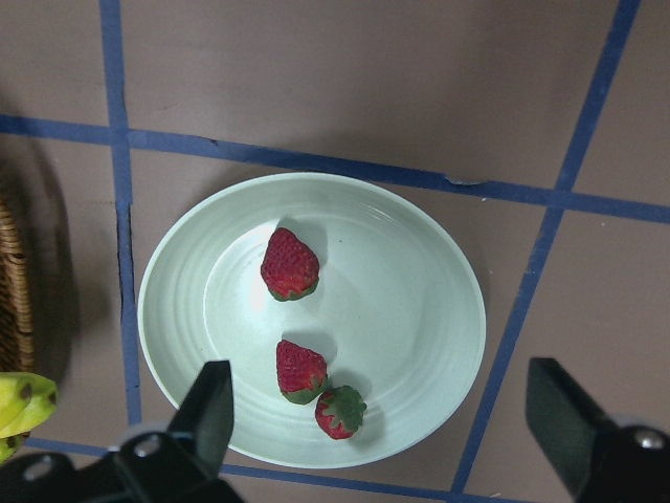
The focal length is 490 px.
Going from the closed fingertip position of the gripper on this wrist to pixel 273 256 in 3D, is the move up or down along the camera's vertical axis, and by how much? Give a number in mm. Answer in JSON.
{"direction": "up", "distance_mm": 35}

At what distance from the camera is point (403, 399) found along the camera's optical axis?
313 mm

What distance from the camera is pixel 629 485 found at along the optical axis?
8.1cm

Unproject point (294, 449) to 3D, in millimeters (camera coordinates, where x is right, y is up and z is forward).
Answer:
(-32, -132, 325)

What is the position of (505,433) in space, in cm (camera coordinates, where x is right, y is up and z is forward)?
(11.1, -12.6, 33.7)

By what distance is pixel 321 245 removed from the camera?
0.274 meters

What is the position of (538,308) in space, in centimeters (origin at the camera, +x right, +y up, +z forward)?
(11.7, -3.5, 29.4)

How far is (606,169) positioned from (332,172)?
0.144m

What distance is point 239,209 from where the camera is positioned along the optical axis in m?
0.254

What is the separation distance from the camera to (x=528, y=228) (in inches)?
10.71

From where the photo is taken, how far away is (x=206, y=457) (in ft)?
0.377

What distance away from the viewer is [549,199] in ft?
0.867

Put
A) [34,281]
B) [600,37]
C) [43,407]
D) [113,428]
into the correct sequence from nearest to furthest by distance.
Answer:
1. [600,37]
2. [43,407]
3. [34,281]
4. [113,428]

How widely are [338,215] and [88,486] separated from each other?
7.31 inches

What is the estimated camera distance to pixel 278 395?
0.321m

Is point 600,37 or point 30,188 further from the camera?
point 30,188

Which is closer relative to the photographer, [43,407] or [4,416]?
[4,416]

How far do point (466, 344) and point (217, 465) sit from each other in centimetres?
19.2

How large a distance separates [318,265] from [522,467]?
0.219 metres

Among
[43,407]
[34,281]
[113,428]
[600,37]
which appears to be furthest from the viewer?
[113,428]

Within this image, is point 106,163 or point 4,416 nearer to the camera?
point 4,416

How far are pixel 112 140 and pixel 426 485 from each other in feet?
1.027

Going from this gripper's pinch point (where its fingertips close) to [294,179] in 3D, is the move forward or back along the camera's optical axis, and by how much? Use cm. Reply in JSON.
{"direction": "forward", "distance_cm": 8.0}

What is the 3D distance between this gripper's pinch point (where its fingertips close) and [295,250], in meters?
0.114

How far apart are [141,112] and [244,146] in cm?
5.5

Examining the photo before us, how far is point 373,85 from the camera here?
0.242m

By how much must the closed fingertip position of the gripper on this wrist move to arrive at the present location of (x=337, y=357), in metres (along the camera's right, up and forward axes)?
(-0.015, -0.029, 0.149)
